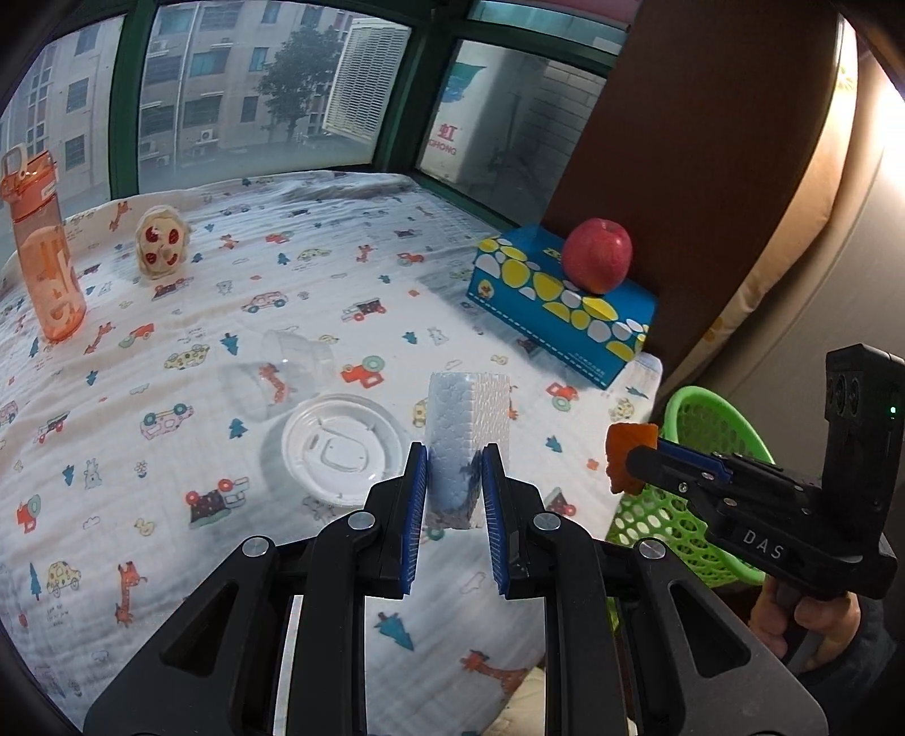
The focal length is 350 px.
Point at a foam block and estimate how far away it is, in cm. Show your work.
Position in the image: (468, 429)
Opposite edges: (463, 529), (468, 372)
Apparent span = sqrt((468 - 463)^2 + (529 - 372)^2) = 157 px
Real span: about 5.8 cm
Distance = focal length * real span / apparent span = 350 * 5.8 / 157 = 12.9 cm
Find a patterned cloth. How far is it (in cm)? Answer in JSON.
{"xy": [169, 396], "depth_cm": 22.8}
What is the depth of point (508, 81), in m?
0.764
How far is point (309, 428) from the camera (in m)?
0.256
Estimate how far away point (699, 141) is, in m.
0.304
